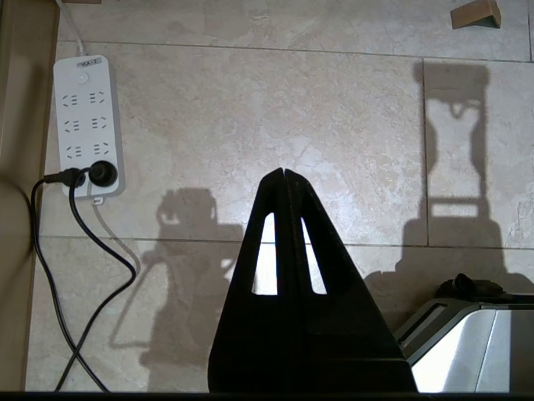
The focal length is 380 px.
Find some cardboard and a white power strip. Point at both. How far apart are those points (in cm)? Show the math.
Cardboard: at (479, 13), depth ≈ 63.7 cm
White power strip: at (87, 108), depth ≈ 59.3 cm
Offset in the image plane ≈ 67.1 cm
Depth offset = 63.7 − 59.3 = 4.4 cm
Straight-line distance = √(offset in the image plane² + depth offset²) = √(67.1² + 4.4²) = 67.2 cm
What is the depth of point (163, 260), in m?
0.606
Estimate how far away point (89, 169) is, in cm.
56.4
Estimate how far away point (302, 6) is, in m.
0.661
